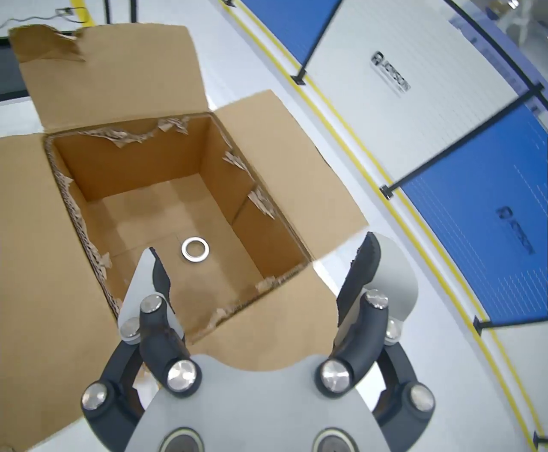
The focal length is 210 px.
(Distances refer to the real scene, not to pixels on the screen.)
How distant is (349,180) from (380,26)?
1.302 m

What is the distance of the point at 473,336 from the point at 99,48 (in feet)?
8.673

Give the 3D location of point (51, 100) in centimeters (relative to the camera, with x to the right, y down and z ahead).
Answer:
(-26.1, -14.4, 22.0)

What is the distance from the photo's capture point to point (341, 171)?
5.912 feet

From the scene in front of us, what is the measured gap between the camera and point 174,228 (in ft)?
1.294

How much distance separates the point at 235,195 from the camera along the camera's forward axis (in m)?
0.381

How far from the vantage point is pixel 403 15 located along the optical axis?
1.451 metres

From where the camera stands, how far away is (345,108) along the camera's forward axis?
2095 mm

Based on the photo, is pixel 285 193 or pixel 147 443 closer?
pixel 147 443

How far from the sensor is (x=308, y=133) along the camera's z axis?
6.044 feet

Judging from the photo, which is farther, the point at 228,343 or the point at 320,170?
the point at 320,170

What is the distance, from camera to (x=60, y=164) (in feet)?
0.776

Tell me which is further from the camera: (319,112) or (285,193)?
(319,112)

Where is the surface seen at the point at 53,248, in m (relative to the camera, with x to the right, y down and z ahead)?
(-0.205, 0.025, 0.182)

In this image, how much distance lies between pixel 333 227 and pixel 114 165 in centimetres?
35.9

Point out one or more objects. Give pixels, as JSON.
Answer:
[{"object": "ring", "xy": [195, 249]}]

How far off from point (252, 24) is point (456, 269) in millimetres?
3353

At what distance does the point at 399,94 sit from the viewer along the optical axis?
169.8 cm
